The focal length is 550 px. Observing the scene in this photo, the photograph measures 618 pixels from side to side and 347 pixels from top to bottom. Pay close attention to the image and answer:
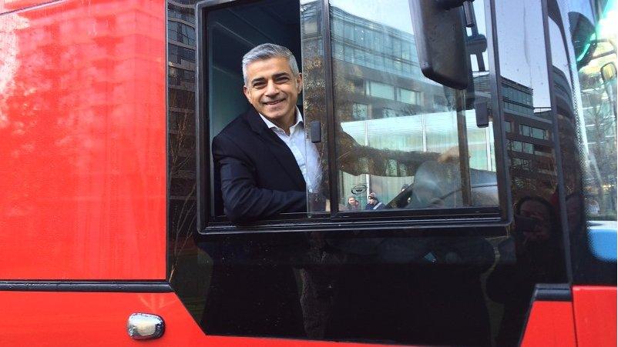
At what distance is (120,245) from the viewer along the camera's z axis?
2.10 metres

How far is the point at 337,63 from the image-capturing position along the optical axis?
6.12 ft

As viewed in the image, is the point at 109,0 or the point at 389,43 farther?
the point at 109,0

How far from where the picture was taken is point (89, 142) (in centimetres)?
219

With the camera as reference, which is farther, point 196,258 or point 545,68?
point 196,258

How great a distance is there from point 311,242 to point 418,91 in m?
0.60

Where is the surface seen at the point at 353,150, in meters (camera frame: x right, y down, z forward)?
(0.15, -0.08, 1.84)

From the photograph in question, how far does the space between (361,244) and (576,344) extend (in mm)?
657

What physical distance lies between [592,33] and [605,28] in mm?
34

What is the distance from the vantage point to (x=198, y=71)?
6.77ft

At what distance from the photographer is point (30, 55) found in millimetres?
2371

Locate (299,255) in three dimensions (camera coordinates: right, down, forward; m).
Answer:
(-0.03, 0.27, 1.83)

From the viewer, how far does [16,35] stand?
2426mm

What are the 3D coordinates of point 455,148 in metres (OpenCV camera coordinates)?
(0.46, -0.08, 1.73)

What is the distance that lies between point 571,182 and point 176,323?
1384 mm

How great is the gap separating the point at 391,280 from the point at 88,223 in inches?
47.8

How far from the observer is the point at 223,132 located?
84.3 inches

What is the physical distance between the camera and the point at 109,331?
209 centimetres

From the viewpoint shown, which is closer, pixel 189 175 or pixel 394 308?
pixel 394 308

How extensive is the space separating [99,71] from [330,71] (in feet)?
3.18

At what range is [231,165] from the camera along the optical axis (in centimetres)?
205
